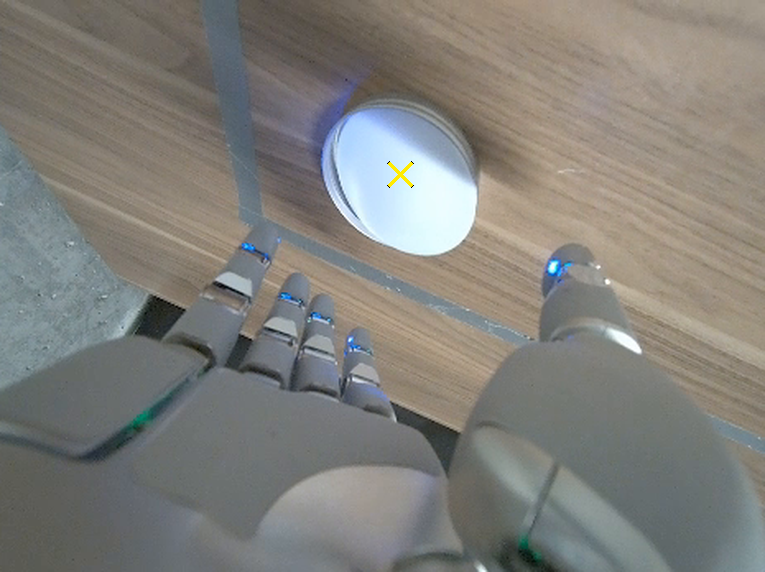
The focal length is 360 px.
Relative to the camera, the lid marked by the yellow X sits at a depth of 182 mm.
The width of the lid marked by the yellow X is 83 mm.
